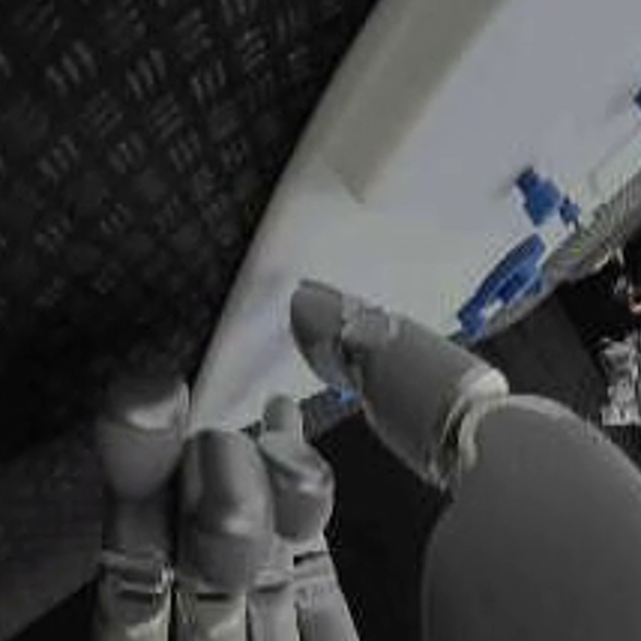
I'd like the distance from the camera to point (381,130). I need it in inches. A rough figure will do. about 3 in
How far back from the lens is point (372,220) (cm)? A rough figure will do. about 11 cm
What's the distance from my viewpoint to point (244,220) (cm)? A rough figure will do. about 9 cm
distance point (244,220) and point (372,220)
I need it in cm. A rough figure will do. about 4 cm
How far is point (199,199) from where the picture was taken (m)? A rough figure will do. about 0.08 m
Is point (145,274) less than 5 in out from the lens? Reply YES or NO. YES
